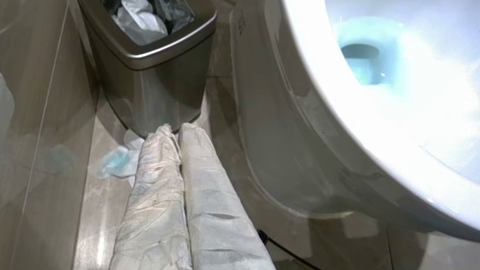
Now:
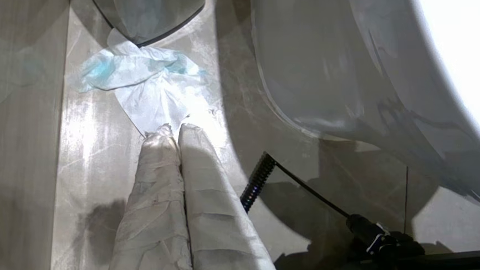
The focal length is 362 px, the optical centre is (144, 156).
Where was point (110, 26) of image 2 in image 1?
[126, 128]
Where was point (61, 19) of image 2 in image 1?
[88, 124]
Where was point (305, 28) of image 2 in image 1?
[273, 122]
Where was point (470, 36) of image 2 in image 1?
[345, 95]
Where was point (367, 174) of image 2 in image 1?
[353, 249]
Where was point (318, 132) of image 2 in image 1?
[305, 211]
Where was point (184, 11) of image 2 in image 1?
[184, 118]
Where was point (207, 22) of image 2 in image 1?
[203, 126]
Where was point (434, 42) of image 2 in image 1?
[324, 98]
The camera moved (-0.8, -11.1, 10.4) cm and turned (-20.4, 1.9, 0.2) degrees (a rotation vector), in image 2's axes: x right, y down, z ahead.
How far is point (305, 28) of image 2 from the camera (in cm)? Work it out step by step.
Same point in image 1: (273, 122)
Lens distortion: small
Without the rotation = (273, 122) rotated by (20.4, -1.9, -0.2) degrees = (272, -18)
Parallax in y = -18 - 28 = -46 px
Pixels from centre = -18 - 156 = -174 px
Depth = (focal length · move down - pixels from centre · move ahead) / parallax = (362 · (-11.1) - (-174) · 10.4) / (-46) = (-4018.2 - (-1809.6)) / (-46) = -2208.6 / (-46) = 48.0 cm
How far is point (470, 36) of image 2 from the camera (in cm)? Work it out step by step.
Same point in image 1: (345, 95)
Lens distortion: small
Without the rotation = (345, 95) rotated by (20.4, -1.9, -0.2) degrees = (355, -51)
Parallax in x = 355 - 470 = -115 px
Pixels from centre = 355 - 144 = 211 px
Depth = (focal length · move right - pixels from centre · move ahead) / parallax = (362 · (-0.8) - 211 · 10.4) / (-115) = (-289.6 - 2194.4) / (-115) = -2484 / (-115) = 21.6 cm
